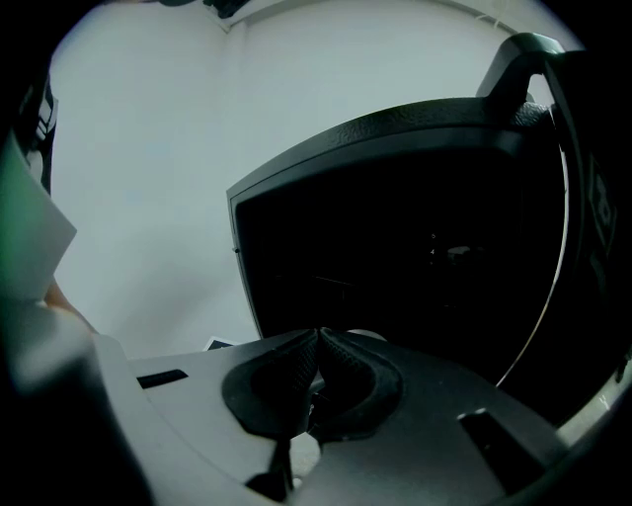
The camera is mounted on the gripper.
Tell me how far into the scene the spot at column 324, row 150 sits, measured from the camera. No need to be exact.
about 10 cm

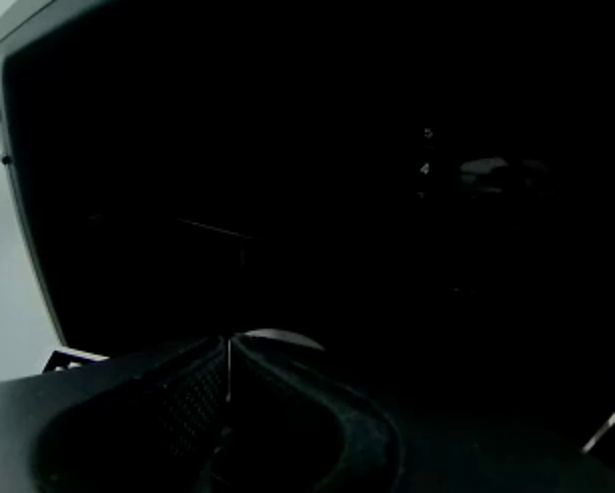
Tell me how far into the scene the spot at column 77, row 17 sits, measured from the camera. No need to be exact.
about 8 cm

